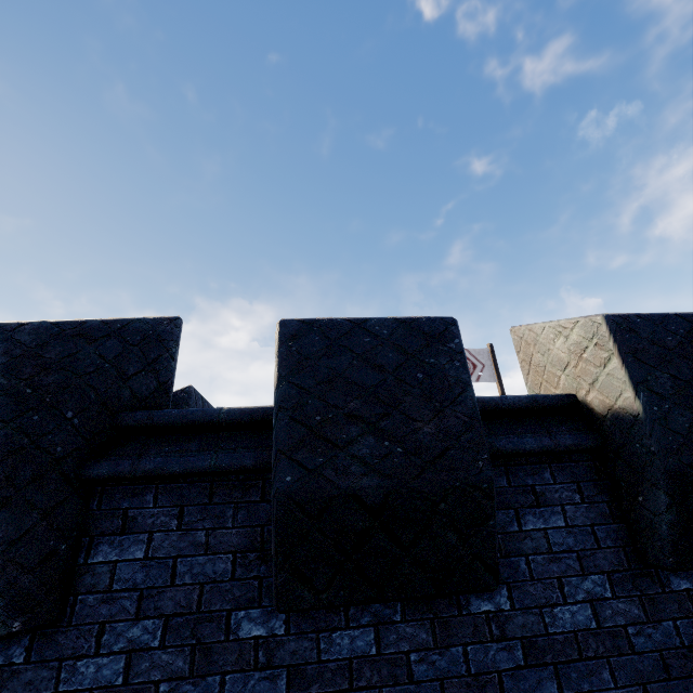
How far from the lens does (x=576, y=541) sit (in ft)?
8.27

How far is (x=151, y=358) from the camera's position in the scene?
2973mm

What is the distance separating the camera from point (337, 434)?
2.17 metres

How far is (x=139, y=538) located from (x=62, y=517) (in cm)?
49

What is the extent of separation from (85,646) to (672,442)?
3.93 meters

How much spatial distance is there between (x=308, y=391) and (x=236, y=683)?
1750mm

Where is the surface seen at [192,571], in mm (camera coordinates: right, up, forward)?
(-999, -1455, 2244)

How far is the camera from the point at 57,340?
250 cm

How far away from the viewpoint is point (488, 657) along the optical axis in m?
2.19

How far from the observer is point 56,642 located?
2.04m

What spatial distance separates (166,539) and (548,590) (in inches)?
103

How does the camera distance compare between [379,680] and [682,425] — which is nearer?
[379,680]

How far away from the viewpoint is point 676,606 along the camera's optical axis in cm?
240

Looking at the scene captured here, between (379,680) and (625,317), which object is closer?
(379,680)

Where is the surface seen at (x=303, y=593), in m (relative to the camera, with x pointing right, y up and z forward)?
(-0.25, -1.42, 1.99)

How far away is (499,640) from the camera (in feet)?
7.33

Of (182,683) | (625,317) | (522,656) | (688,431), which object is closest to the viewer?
(182,683)

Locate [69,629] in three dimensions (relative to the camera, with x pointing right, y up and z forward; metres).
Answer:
(-1.65, -1.69, 2.07)

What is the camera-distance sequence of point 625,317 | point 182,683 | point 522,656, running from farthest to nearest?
point 625,317 → point 522,656 → point 182,683

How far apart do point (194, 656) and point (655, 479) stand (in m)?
3.17

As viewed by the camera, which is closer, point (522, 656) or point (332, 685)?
point (332, 685)

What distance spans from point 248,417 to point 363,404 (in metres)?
0.99

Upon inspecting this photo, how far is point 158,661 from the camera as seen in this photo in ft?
6.72
